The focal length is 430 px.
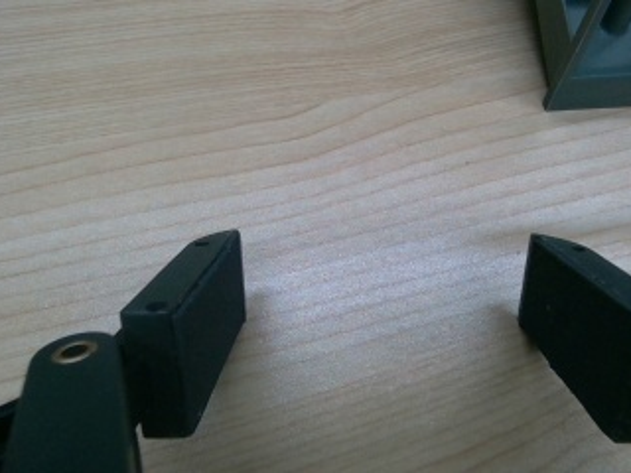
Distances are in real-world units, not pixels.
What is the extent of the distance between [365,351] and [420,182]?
5.4cm

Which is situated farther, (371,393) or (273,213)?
(273,213)

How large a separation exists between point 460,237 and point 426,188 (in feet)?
0.061

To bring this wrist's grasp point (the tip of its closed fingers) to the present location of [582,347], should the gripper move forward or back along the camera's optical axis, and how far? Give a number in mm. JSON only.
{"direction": "back", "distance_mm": 45}

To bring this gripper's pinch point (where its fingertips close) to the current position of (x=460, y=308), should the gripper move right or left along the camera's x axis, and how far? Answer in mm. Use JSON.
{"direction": "right", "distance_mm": 21}

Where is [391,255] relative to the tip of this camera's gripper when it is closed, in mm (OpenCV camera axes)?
(4, -2, 5)

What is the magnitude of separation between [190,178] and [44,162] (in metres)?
0.047

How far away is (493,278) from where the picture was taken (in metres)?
0.113

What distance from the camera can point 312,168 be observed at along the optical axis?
13.2 cm

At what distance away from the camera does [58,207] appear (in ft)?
0.425

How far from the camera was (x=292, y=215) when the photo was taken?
125mm

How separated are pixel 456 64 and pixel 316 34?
0.175 ft

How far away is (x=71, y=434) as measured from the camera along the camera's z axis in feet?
0.167

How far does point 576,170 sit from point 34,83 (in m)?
0.183

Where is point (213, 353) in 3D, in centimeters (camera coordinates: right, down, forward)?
(-1.9, 2.2, 8.0)

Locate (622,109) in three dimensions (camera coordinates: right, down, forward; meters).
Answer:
(0.104, -0.043, 0.138)

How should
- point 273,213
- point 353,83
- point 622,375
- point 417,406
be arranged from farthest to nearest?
point 353,83
point 273,213
point 417,406
point 622,375

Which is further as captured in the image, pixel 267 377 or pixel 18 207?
pixel 18 207

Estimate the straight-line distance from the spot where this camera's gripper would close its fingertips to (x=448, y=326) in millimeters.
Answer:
24

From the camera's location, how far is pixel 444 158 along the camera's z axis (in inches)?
5.19

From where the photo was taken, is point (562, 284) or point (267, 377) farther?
point (267, 377)

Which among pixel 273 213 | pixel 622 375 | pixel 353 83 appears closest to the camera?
pixel 622 375

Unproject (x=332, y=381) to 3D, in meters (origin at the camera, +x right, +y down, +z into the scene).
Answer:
(0.004, 0.035, 0.103)

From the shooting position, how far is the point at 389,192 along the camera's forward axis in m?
0.127

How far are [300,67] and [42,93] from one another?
0.089m

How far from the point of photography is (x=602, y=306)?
0.064 meters

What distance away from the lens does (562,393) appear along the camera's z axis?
9.9cm
